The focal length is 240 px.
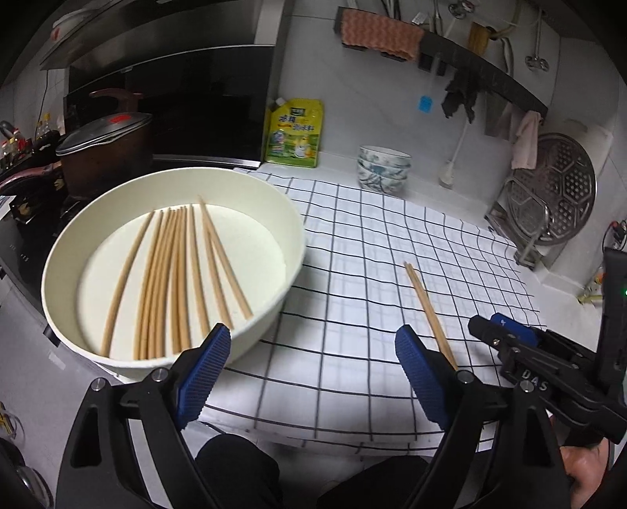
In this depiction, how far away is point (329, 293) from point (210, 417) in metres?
0.19

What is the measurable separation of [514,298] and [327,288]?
1.220 feet

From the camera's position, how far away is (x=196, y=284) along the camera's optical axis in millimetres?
219

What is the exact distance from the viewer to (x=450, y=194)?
57.8cm

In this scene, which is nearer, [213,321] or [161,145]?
[213,321]

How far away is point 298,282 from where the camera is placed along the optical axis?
0.928 feet

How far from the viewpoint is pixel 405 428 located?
16.7 centimetres

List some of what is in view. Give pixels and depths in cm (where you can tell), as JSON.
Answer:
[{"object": "cream round basin", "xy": [274, 204], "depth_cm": 28.1}, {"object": "lidded pot", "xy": [106, 149]}, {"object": "checked cloth", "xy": [372, 243], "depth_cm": 36.9}, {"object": "yellow detergent pouch", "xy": [294, 133], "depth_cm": 52.2}, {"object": "metal rack", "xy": [549, 196]}]

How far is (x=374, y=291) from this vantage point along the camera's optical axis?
29.4 centimetres

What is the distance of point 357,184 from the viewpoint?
537mm

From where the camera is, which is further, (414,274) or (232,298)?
(414,274)

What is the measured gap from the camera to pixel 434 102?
0.43m

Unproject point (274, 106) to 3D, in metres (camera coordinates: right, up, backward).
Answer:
(-0.093, 0.377, -0.487)

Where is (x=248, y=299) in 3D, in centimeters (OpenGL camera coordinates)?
(-6.3, -3.6, -22.3)

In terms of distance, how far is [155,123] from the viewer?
0.46m

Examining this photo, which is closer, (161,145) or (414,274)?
(414,274)

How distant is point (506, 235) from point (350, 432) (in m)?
0.62

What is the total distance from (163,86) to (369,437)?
2.498 feet
